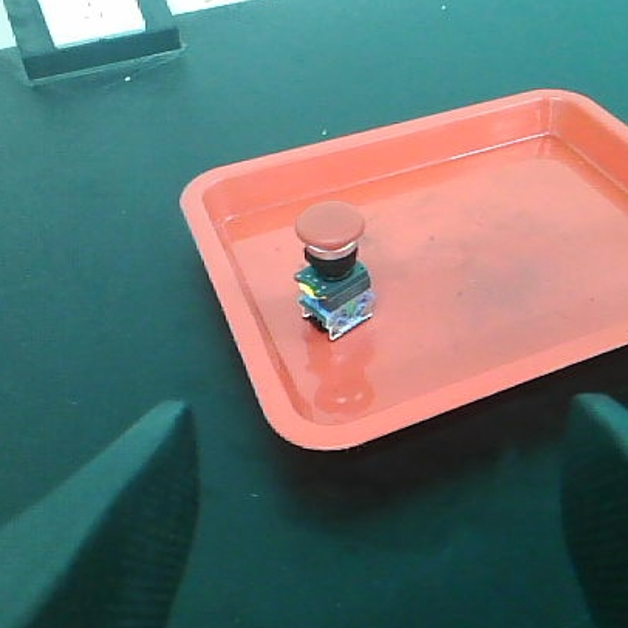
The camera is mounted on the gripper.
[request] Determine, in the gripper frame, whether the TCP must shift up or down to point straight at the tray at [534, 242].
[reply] Down
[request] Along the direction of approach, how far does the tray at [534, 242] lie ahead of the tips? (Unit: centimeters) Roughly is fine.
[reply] Approximately 39cm
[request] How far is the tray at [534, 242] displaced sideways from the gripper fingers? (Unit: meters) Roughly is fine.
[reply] 0.11m to the right
